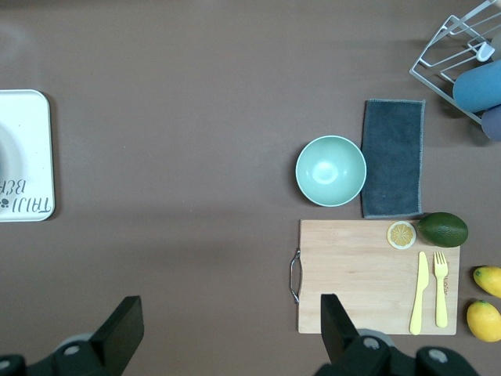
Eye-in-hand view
Distance, the plate at (27, 175) to the cutting board at (348, 258)?
A) 219 centimeters
B) 122 centimeters
C) 393 centimeters
D) 68 centimeters
D)
distance from camera to the cutting board?
A) 222 centimeters
B) 61 centimeters
C) 117 centimeters
B)
Determine the physical width of the slice at (401, 235).
A) 6 centimeters
B) 12 centimeters
C) 1 centimeter
D) 3 centimeters
A)
How far off is the slice at (401, 235) from whoever took this picture?
A) 125 centimeters
B) 87 centimeters
C) 61 centimeters
C)
what depth is the plate at (27, 175) at
A) 104 centimeters
B) 61 centimeters
B)
